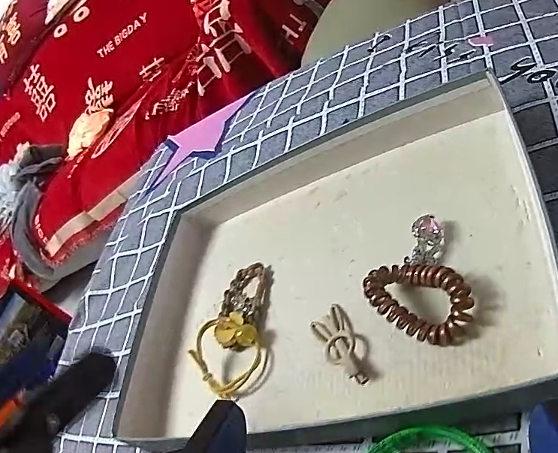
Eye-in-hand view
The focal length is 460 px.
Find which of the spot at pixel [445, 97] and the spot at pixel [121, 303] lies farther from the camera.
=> the spot at pixel [121, 303]
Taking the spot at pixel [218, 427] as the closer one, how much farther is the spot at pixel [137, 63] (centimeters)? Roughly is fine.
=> ~158 cm
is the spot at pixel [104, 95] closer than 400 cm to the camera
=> yes
